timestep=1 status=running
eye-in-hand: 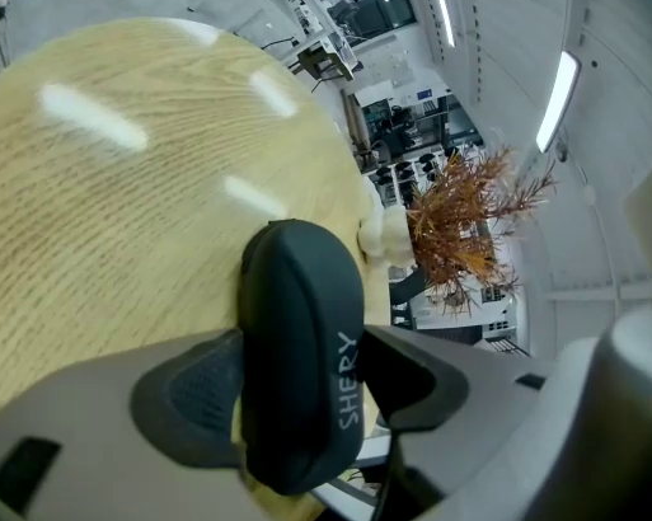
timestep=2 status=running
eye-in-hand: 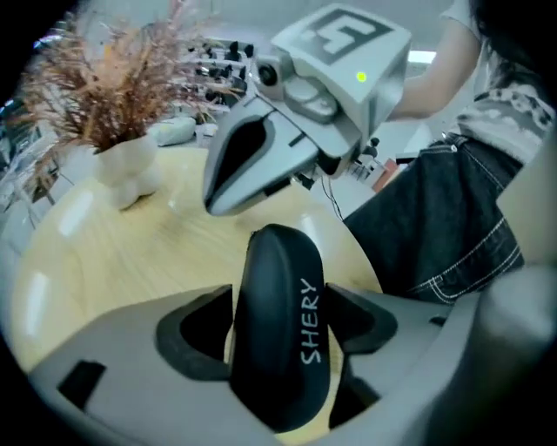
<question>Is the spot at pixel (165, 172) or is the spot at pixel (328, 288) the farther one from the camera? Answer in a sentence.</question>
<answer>Depth comparison of the spot at pixel (165, 172) and the spot at pixel (328, 288): the farther is the spot at pixel (165, 172).</answer>
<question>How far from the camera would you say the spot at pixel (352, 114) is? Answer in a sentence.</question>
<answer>The image puts the spot at pixel (352, 114) at a depth of 0.064 m.</answer>
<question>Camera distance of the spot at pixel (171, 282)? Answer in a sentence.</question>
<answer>The spot at pixel (171, 282) lies at roughly 0.095 m from the camera.</answer>
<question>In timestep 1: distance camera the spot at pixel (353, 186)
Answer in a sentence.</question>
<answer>The distance between the lens and the spot at pixel (353, 186) is 0.332 m.</answer>
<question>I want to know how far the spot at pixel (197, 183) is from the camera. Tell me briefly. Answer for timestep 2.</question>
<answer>The spot at pixel (197, 183) sits 0.190 m from the camera.</answer>
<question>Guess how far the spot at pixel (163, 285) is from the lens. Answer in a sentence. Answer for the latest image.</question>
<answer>The spot at pixel (163, 285) has a depth from the camera of 0.096 m.</answer>
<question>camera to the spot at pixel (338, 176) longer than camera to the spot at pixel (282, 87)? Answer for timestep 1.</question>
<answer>yes</answer>
